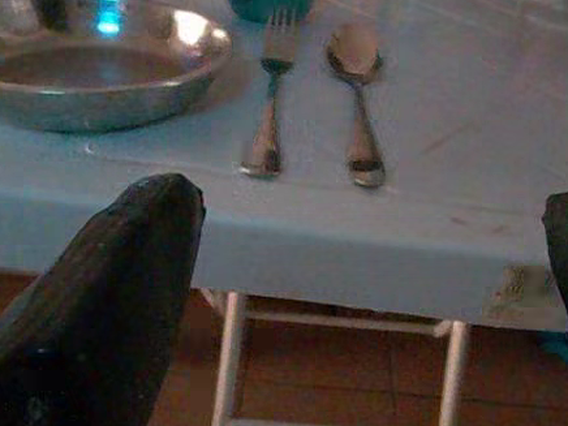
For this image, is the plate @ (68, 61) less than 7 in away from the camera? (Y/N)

N.

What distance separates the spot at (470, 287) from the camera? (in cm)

21.6 cm.

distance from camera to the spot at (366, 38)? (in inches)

14.5 in.

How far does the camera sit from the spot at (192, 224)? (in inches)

3.8 in.

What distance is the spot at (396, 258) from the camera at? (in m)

0.211 m.

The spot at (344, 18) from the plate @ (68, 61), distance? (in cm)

26.2 cm.

